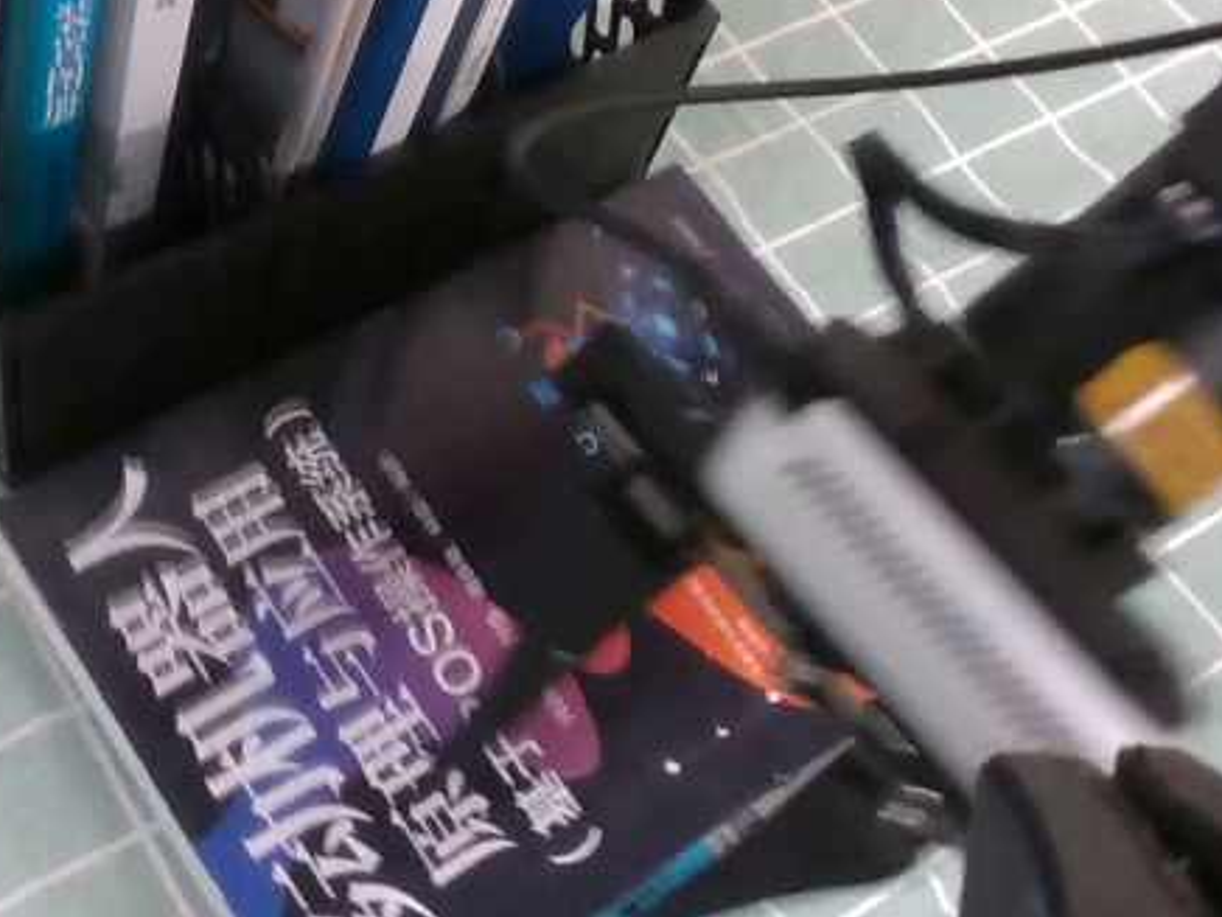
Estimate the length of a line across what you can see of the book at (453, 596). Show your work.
Actual size ≈ 18.3 cm
Edges: (304, 351), (643, 907)
Apparent size = √((643 - 304)² + (907 - 351)²) = 651 px
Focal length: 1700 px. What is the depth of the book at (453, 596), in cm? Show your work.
Distance from the camera = focal length · actual size / apparent size = 1700 · 18.3 / 651 = 47.8 cm
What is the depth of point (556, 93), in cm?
49.8
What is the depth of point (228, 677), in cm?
44.2
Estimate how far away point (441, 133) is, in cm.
48.0
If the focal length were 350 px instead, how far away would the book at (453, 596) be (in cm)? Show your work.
Distance from the camera = focal length · actual size / apparent size = 350 · 18.3 / 651 = 9.8 cm
